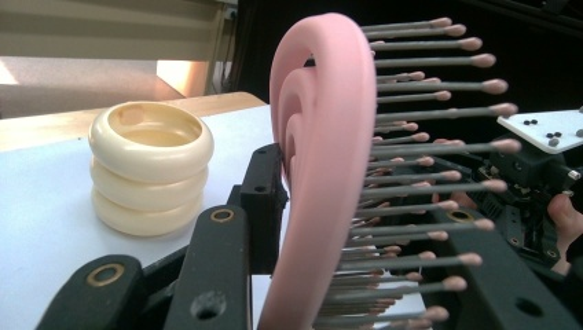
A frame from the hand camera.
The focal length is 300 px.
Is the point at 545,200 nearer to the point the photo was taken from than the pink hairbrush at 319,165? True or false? false
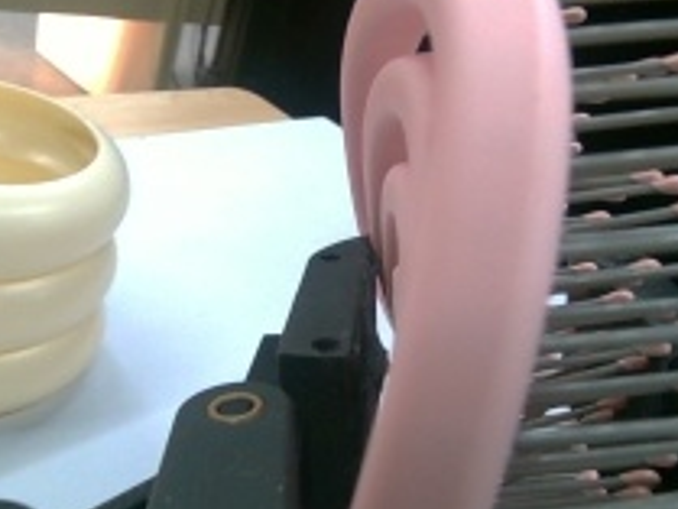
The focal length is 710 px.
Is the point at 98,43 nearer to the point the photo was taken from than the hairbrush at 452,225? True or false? false
